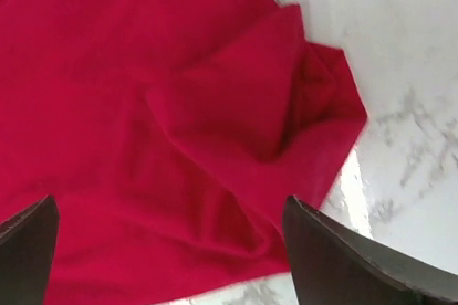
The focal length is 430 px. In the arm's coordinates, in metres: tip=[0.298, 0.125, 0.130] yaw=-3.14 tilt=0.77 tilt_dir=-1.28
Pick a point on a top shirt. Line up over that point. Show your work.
Top shirt: at (139, 87)
Where the gripper would land: (208, 171)
Offset right in the image ≈ -0.049 m
Offset up in the image ≈ 0.042 m
Image right, in the arm's axes = (cos(yaw), sin(yaw)) = (cos(-3.14), sin(-3.14)) = (-1.000, -0.002)
Image up, in the arm's axes = (-sin(yaw), cos(yaw)) = (0.002, -1.000)
Move = offset right × image right + offset up × image up = -0.049 × (-1.000, -0.002) + 0.042 × (0.002, -1.000) = (0.049, -0.042) m
Target = tip + move = (0.298, 0.125) + (0.049, -0.042) = (0.347, 0.083) m
Distance to move = √(0.049² + (-0.042)²) = 0.065 m
Lined up before moving (within 0.02 m)? 0.065 ≥ 0.02, so no
